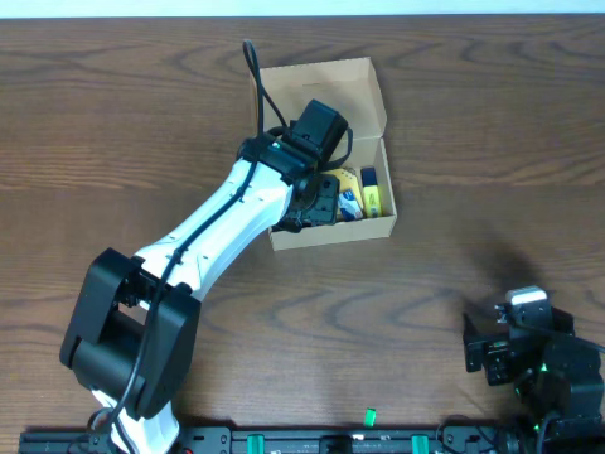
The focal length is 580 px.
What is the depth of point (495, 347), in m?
0.72
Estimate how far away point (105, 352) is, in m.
0.47
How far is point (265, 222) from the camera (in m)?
0.58
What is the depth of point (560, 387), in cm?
60.2
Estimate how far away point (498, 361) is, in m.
0.72
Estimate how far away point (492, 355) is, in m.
0.72
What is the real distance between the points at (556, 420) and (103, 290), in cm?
47.0
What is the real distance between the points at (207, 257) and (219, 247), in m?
0.02
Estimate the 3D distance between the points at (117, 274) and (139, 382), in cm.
9.1
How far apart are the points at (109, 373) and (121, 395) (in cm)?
2.1
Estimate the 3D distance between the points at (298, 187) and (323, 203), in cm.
17.5
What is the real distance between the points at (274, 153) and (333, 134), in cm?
11.0
